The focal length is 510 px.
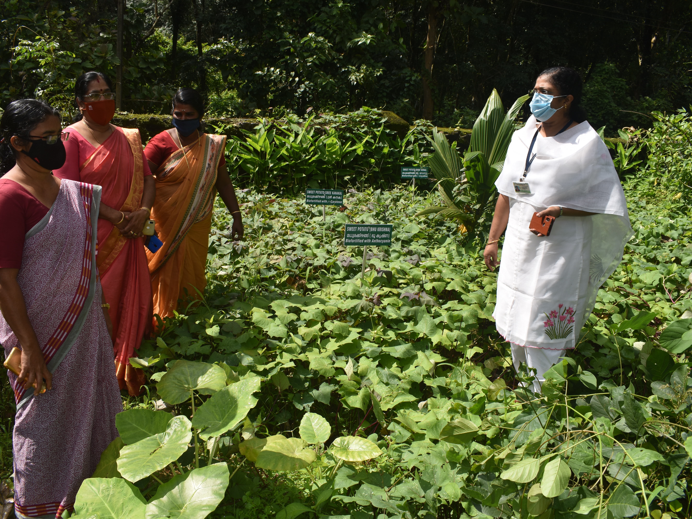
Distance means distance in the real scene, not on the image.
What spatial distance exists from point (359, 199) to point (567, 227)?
139 inches

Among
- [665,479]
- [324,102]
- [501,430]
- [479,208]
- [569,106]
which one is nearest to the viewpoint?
[665,479]

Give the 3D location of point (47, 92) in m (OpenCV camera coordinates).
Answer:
(-3.75, -2.10, 6.33)

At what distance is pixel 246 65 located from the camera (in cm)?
1039

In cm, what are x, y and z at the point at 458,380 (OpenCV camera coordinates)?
(52, 56, 241)

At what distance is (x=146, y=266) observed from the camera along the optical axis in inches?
107

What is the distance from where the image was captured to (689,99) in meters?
16.1

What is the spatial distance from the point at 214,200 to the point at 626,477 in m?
2.88

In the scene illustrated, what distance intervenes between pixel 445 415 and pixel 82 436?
134 cm

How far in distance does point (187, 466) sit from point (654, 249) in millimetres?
3940

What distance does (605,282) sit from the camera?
3.60 m

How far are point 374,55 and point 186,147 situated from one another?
8.45 meters

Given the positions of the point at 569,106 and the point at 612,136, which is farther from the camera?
the point at 612,136

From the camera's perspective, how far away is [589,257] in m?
2.37

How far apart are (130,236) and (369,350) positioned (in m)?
1.34

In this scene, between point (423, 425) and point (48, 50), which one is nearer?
point (423, 425)

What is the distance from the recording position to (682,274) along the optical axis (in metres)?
3.48

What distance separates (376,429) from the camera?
2.30 metres

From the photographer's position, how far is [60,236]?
1.73m

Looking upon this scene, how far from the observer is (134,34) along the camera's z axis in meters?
10.3

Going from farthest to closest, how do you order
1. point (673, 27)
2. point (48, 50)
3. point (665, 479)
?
1. point (673, 27)
2. point (48, 50)
3. point (665, 479)

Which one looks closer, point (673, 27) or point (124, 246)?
point (124, 246)

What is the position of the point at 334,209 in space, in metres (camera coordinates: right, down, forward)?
(-0.12, -0.51, 5.18)
